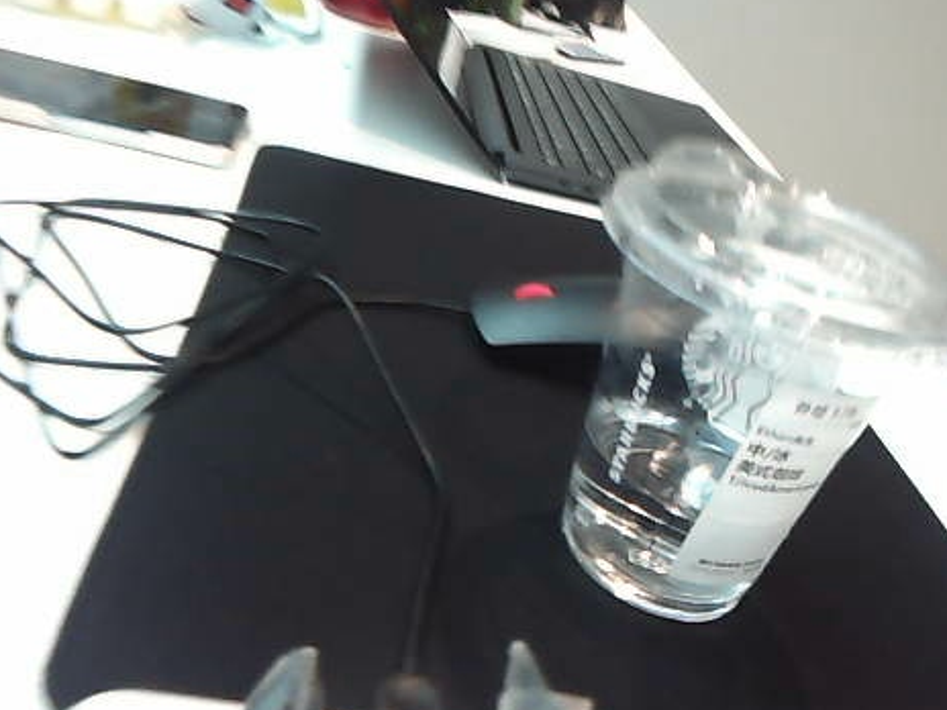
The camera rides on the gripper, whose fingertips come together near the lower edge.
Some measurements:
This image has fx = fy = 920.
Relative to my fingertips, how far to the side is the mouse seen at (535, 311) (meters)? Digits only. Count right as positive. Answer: 0.020
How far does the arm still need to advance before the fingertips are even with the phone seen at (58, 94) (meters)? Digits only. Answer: 0.381
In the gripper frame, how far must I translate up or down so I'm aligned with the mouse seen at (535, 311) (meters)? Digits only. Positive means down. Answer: 0.096
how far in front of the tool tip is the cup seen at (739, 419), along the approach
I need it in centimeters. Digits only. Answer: 11.8
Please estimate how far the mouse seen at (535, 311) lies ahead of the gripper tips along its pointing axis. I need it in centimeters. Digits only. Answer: 25.6
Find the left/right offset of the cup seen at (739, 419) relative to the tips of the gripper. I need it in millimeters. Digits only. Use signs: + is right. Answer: 65
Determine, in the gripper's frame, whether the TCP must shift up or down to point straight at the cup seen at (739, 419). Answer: down
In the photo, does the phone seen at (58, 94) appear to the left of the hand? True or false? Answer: True
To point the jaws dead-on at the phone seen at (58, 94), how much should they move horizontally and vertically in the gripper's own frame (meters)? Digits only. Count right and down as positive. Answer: -0.209, 0.045
